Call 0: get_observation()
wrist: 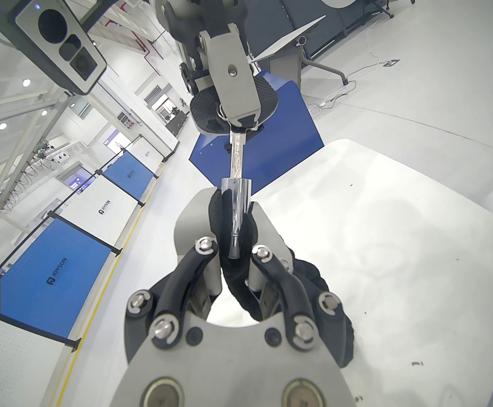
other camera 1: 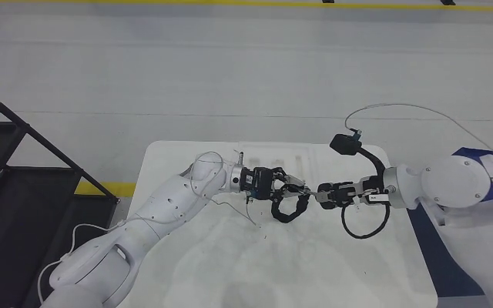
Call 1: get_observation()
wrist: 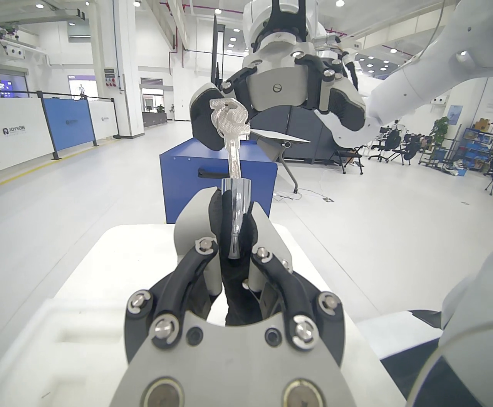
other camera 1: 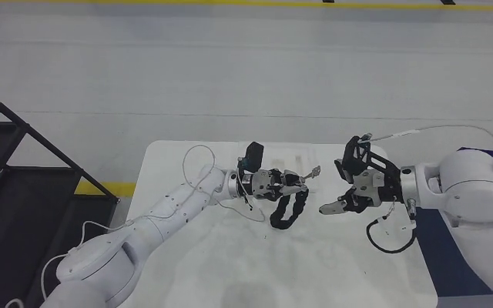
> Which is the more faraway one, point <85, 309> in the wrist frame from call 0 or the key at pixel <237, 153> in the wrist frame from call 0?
point <85, 309> in the wrist frame from call 0
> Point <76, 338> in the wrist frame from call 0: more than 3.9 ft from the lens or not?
yes
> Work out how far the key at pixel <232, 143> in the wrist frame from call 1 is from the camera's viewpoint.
0.4 ft
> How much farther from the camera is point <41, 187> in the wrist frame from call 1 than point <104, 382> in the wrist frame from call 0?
2.9 ft
